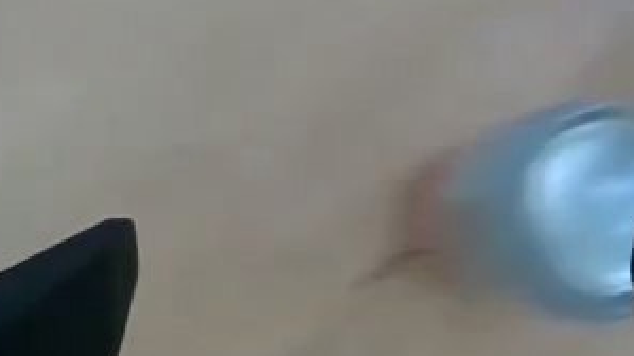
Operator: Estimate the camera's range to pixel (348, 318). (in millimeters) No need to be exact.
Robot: about 294 millimetres
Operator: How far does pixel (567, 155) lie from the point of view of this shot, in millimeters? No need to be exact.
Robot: about 190 millimetres
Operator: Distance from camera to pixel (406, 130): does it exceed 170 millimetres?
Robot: yes
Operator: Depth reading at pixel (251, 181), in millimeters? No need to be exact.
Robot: about 293 millimetres
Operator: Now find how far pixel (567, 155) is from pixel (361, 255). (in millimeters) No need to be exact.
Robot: about 124 millimetres
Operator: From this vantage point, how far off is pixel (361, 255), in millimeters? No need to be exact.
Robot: about 296 millimetres
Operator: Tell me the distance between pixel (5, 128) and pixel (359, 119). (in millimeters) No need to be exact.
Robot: about 149 millimetres
